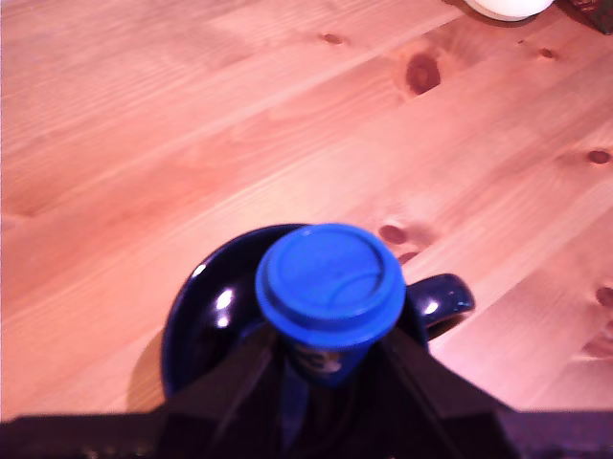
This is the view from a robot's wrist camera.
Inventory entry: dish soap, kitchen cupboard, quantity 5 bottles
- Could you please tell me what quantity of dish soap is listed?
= 5 bottles
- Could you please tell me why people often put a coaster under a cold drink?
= A coaster protects the surface underneath from moisture and ring marks.
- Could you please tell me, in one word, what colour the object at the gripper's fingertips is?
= Blue
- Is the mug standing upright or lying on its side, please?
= The mug is standing upright.
- What is the depth value of the spot at pixel column 211, row 283, in meters? Digits only.
= 0.143
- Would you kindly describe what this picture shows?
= A gripper has a small blue lidded object between its fingers above a dark blue mug on a knotty wooden table.
